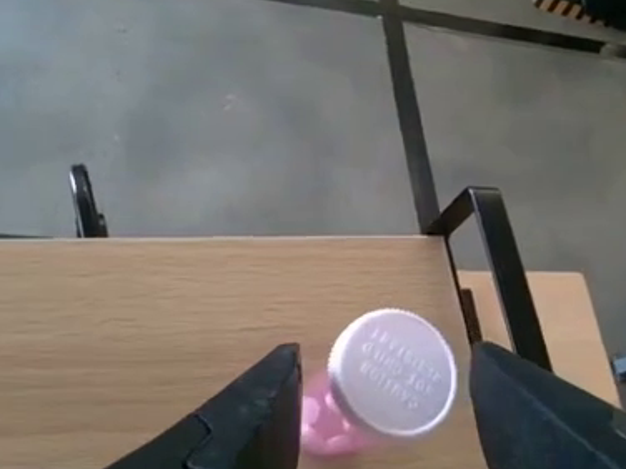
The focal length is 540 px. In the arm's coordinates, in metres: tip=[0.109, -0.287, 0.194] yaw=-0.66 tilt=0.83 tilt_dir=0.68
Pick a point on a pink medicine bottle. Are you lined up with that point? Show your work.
Pink medicine bottle: pixel (387, 380)
Spot straight below the gripper: (396, 364)
Error right in the picture ≈ -0.003 m
Error up in the picture ≈ -0.003 m
Picture right, in the arm's axes = (cos(yaw), sin(yaw)) = (cos(-0.66), sin(-0.66)) = (0.790, -0.613)
Picture up, in the arm's axes = (-sin(yaw), cos(yaw)) = (0.613, 0.790)
Move = error right · picture right + error up · picture up = -0.003 · (0.790, -0.613) + (-0.003) · (0.613, 0.790) = (-0.004, -0.001) m
New position = tip + move = (0.109, -0.287) + (-0.004, -0.001) = (0.105, -0.288) m
Distance to move = √((-0.004)² + (-0.001)²) = 0.004 m
Lined up (within 0.02 m)? 0.004 < 0.02, so yes
